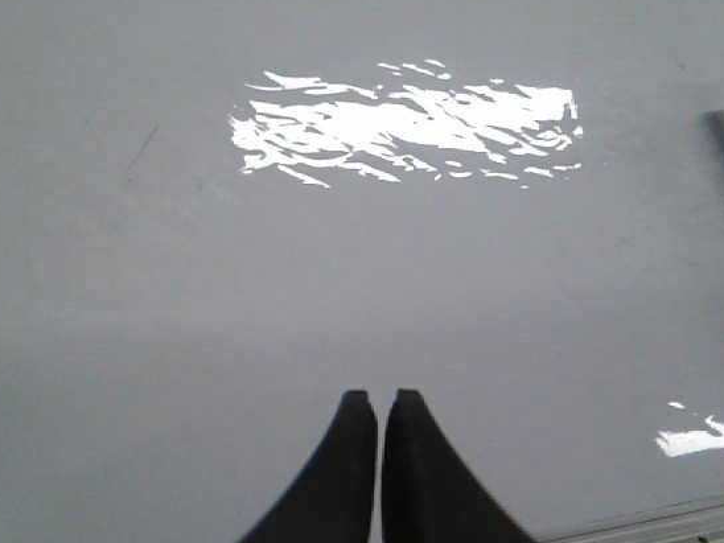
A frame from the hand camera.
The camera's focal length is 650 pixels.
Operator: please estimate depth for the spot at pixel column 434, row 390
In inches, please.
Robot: ~7.8 in.
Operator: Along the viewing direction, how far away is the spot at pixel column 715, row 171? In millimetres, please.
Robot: ~240 mm.
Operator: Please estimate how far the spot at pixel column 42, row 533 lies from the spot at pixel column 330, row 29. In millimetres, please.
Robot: ~172 mm.
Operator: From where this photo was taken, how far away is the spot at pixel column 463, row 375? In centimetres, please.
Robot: ~20.1 cm.
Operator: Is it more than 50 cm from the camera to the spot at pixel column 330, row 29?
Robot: No.
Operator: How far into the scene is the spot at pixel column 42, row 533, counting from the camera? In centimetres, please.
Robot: ~17.0 cm.
